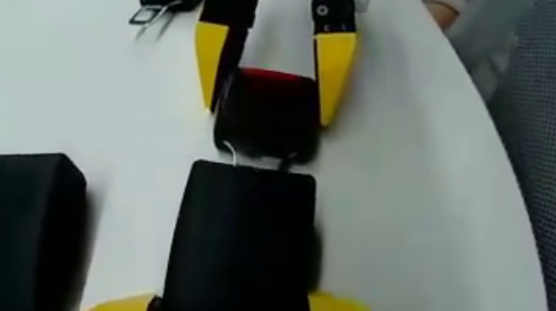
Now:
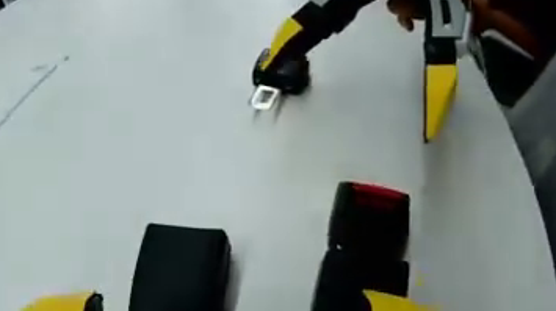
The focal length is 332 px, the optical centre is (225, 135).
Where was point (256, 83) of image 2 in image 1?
[142, 3]
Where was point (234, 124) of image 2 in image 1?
[113, 46]
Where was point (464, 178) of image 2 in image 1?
[394, 89]
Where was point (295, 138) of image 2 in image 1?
[179, 53]
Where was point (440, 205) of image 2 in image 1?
[364, 119]
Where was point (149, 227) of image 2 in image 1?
out of view
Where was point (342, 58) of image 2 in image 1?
out of view
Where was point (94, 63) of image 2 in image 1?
out of view
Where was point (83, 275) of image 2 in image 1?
out of view
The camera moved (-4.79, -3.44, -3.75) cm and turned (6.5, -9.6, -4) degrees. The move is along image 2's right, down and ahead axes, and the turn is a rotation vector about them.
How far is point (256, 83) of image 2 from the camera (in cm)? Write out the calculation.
Same point in image 1: (142, 3)
Lens distortion: too large to triangulate
Estimated depth: about 31.8 cm
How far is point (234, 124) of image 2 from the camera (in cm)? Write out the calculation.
Same point in image 1: (113, 46)
Lens distortion: too large to triangulate
Estimated depth: about 29.0 cm
